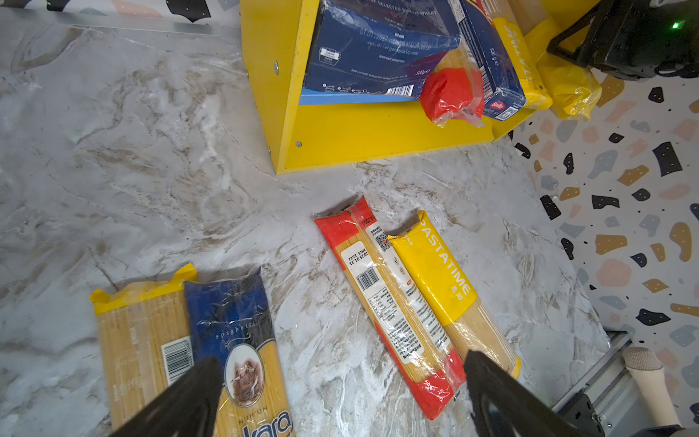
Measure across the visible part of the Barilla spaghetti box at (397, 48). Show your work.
True span ≈ 13.0 cm
Opposite edges: (311, 48), (453, 48)
Span in pixels = 453 − 311 = 142 px
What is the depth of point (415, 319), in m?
0.337
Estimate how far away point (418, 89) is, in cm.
27.2
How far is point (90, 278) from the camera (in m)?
0.257
